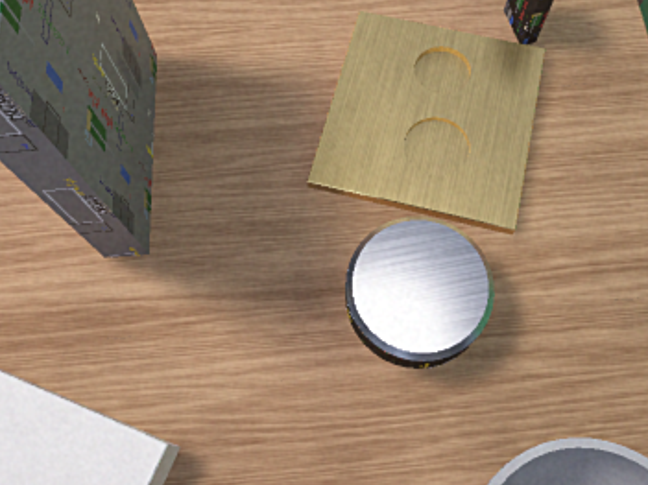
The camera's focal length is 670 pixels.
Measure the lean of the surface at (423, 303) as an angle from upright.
90 degrees
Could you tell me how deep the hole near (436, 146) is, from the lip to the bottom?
0.4 centimeters
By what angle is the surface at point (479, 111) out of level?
0 degrees
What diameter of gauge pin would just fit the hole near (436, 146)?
4.4 centimeters
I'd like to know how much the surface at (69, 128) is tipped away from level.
90 degrees
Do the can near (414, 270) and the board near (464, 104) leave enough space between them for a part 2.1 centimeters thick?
no
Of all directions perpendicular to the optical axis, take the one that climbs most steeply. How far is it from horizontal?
19 degrees
